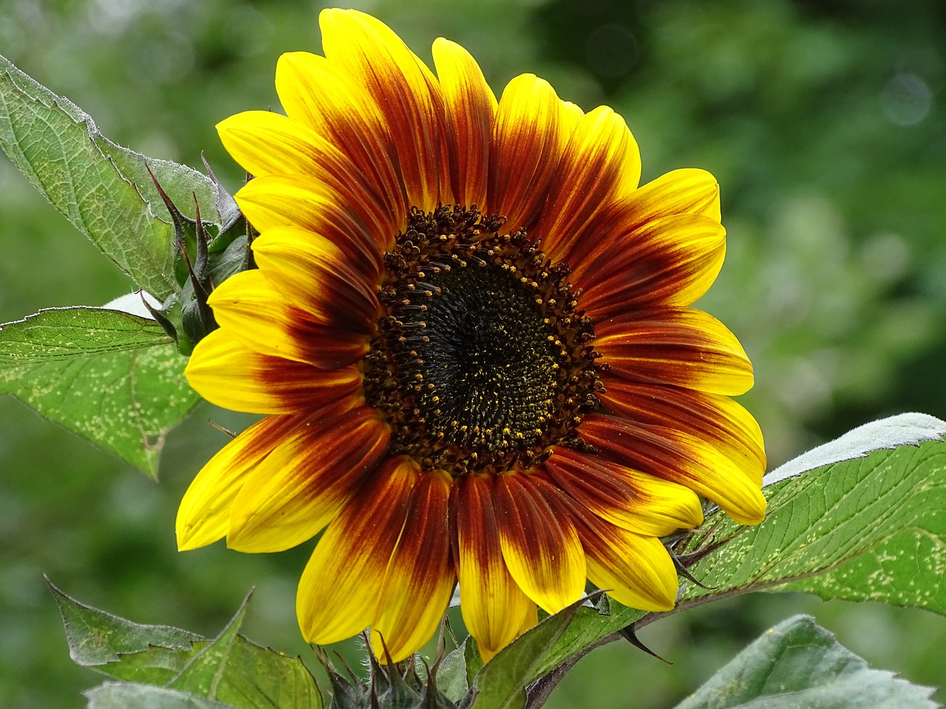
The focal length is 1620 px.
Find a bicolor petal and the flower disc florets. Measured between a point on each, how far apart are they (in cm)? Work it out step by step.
Bicolor petal: pixel (355, 557), depth ≈ 27.7 cm
Flower disc florets: pixel (477, 346), depth ≈ 32.5 cm
Offset in the image plane ≈ 4.2 cm
Depth offset = 32.5 - 27.7 = 4.8 cm
Straight-line distance = √(offset in the image plane² + depth offset²) = √(4.2² + 4.8²) = 6.4 cm
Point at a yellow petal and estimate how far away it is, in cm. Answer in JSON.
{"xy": [395, 97], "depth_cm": 30.3}
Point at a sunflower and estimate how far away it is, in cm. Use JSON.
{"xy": [465, 350], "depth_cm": 32.4}
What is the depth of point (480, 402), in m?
0.321
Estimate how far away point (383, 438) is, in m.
0.296
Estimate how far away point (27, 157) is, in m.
0.289
